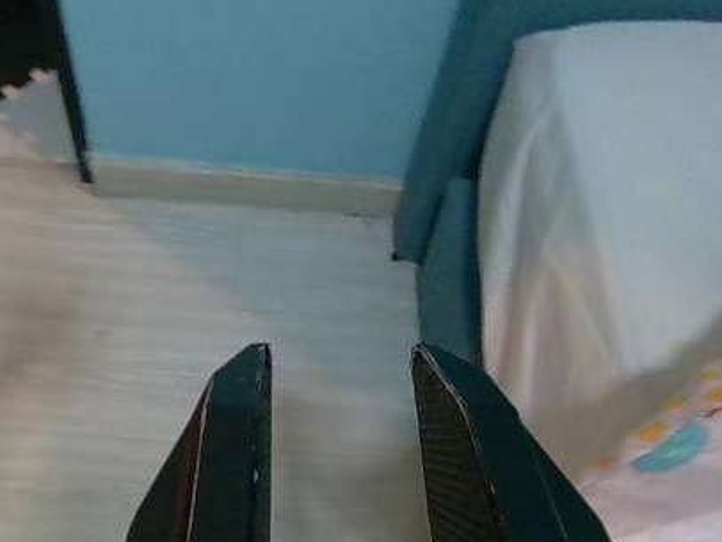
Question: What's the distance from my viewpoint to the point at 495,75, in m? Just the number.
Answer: 0.724

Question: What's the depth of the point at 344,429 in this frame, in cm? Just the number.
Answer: 86.7

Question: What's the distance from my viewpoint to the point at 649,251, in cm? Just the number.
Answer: 49.9

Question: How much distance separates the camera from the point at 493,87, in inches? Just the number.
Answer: 29.0

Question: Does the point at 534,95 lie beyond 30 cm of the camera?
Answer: yes

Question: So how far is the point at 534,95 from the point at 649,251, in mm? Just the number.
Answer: 175

